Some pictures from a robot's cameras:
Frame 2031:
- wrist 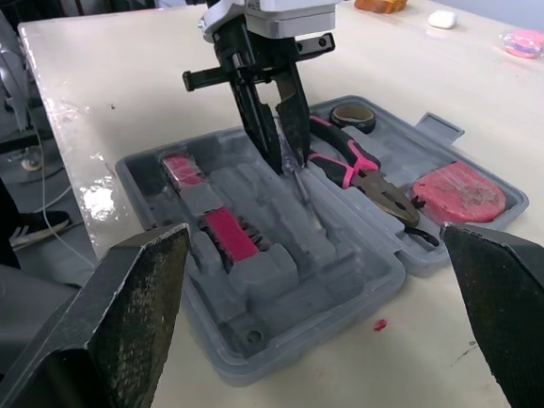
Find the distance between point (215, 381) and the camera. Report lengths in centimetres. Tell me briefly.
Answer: Estimated at 18.1 centimeters.
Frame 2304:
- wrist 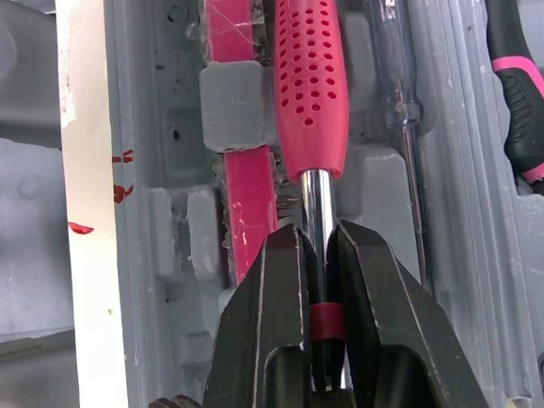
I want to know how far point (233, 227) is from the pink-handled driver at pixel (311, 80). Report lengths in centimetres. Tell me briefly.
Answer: Close to 5.2 centimeters.
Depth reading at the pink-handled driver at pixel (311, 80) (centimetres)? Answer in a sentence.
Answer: The camera is 10.5 centimeters from the pink-handled driver at pixel (311, 80).
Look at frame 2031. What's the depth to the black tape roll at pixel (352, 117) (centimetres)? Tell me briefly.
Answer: Depth: 34.5 centimeters.
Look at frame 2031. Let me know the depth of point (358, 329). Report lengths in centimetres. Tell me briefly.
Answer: Depth: 20.5 centimeters.
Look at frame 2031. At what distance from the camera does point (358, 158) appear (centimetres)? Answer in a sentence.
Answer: The camera is 29.2 centimeters from point (358, 158).
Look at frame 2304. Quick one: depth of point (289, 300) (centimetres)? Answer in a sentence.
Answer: That's 6.4 centimeters.
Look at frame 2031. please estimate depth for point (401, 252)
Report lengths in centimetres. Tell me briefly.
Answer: Around 22.8 centimeters.
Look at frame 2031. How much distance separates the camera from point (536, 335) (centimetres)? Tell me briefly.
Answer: Somewhere near 6.4 centimeters.
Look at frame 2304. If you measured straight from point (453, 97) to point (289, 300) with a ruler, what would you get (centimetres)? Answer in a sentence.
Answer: I'd say 9.6 centimeters.
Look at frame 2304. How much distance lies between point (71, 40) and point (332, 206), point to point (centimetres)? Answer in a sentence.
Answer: It's about 13.4 centimeters.
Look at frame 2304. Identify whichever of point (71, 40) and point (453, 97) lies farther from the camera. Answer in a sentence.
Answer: It would be point (71, 40).
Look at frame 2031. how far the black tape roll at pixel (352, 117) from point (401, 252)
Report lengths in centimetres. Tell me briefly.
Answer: approx 16.1 centimeters
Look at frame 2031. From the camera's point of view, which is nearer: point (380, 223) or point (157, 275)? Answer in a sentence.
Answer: That's point (157, 275).
